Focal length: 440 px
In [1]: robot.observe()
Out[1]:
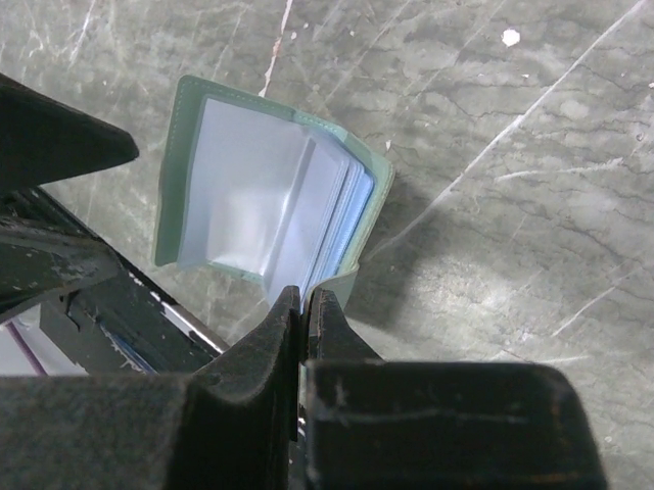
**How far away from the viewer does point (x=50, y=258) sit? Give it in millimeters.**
136 millimetres

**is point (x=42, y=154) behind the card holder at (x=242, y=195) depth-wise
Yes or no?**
no

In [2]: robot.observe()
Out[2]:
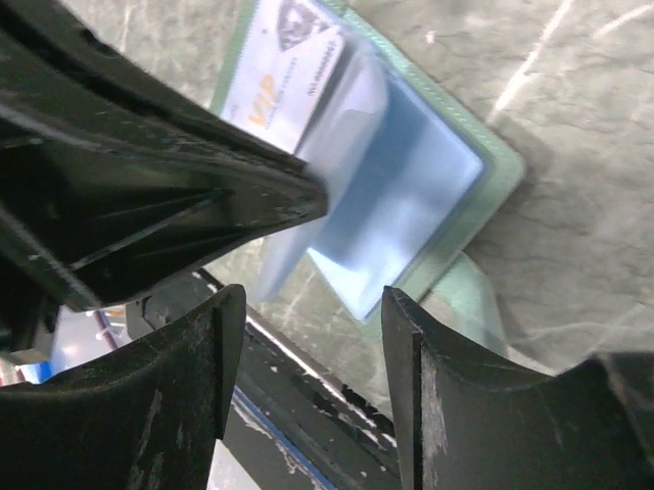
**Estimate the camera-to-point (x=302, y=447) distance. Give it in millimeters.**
261 millimetres

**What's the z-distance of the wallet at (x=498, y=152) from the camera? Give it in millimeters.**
148 millimetres

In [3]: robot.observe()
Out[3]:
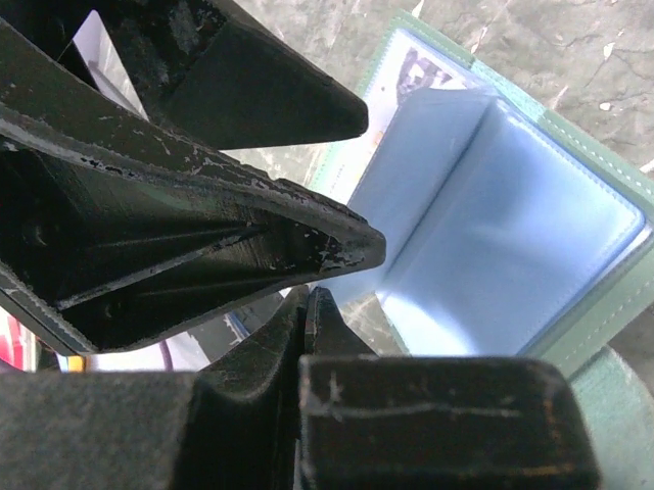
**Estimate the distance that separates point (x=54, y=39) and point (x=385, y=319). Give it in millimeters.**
171 millimetres

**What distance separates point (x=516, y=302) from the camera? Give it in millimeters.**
160 millimetres

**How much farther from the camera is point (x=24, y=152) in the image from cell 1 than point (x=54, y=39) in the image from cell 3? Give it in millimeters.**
71 millimetres

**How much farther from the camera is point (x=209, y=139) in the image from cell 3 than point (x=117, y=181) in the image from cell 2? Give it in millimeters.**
39 millimetres

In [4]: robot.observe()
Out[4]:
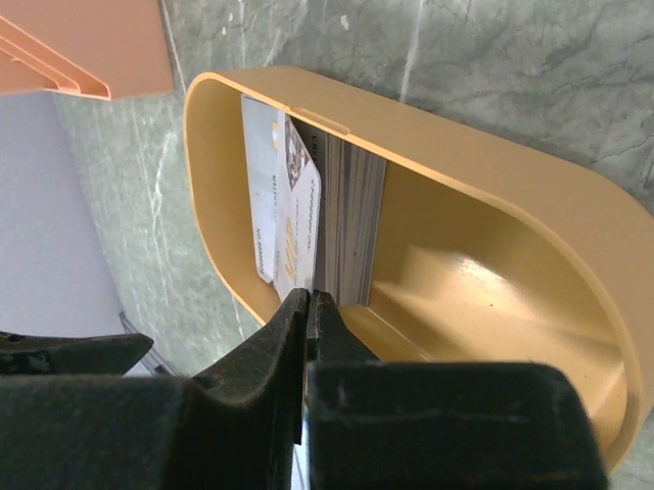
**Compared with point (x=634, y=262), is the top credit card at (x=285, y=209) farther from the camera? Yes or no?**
yes

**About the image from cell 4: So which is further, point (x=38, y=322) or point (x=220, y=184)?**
point (x=38, y=322)

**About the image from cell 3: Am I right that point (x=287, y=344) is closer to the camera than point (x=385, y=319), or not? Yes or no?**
yes

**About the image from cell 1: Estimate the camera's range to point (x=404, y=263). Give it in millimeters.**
221 millimetres

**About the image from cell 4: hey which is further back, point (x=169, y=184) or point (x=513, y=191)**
point (x=169, y=184)

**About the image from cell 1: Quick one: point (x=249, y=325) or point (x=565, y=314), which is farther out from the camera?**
point (x=249, y=325)

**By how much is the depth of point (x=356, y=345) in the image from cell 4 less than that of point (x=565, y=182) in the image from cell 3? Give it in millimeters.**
52 millimetres

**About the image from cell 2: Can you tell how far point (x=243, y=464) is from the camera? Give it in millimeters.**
308 millimetres

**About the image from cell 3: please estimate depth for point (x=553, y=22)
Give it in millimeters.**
152 millimetres

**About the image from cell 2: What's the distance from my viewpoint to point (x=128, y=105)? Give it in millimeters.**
115 millimetres

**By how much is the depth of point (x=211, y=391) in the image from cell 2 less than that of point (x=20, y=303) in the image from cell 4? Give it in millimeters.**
591 millimetres

